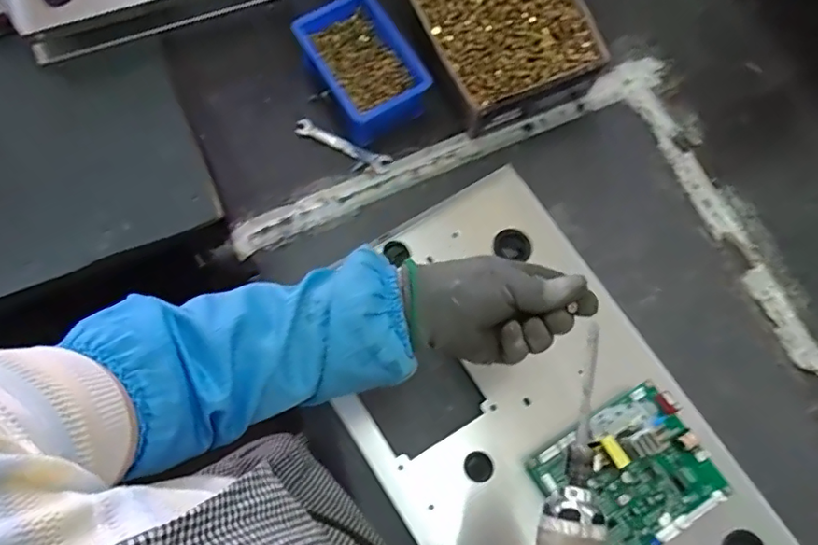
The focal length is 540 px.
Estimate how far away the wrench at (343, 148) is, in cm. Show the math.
Opposite edges: (294, 127), (386, 169)
Actual size parallel to the image plane ≈ 11.7 cm
Size in the image = √((386 − 294)² + (169 − 127)²) = 101 px
Depth = focal length × actual size / size in the image = 540 × 11.7 / 101 = 62.6 cm
